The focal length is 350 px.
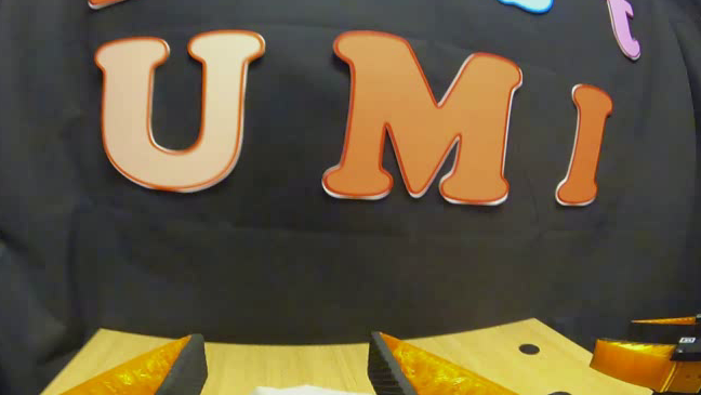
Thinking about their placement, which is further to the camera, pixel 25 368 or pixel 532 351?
pixel 532 351

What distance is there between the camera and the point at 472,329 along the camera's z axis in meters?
0.60

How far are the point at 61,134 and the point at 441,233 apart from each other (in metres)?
0.62

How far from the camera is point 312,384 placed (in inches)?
16.51

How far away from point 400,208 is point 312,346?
0.30m

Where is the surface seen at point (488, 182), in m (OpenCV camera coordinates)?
(0.211, -0.025, 0.498)

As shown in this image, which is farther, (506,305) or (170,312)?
(506,305)

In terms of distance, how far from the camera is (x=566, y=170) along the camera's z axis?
528mm

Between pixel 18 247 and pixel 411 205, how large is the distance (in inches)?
25.83

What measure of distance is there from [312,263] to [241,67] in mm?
329

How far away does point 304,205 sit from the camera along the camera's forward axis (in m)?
0.47

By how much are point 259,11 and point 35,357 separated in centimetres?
70.7

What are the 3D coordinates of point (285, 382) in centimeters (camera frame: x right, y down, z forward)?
(-7.9, 29.6, 41.7)

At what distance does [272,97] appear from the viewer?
0.43m

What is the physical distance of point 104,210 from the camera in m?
0.42

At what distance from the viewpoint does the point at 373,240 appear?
1.676 ft

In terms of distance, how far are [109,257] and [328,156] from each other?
379 mm

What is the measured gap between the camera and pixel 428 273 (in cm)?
54.4

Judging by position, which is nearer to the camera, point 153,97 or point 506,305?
point 153,97

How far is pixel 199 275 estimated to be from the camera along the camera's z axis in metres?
0.47

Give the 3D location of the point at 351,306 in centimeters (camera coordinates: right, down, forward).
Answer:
(0.6, 19.8, 53.0)
